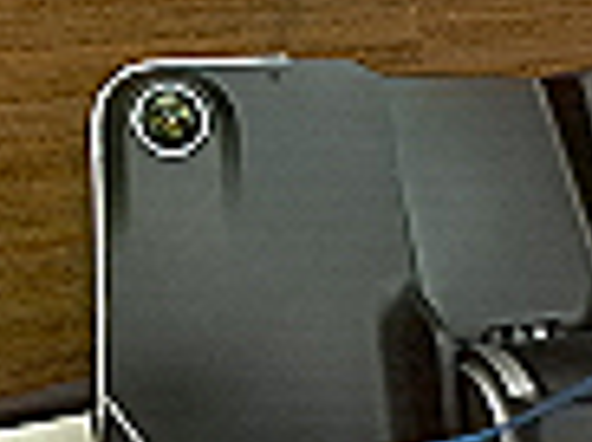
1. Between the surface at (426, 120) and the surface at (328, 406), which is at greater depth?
The surface at (426, 120)
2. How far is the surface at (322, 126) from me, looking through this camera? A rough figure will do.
457 mm
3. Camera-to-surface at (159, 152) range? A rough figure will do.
428 mm
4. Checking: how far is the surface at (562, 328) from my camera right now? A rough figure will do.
478 mm
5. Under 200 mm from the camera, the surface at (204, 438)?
No
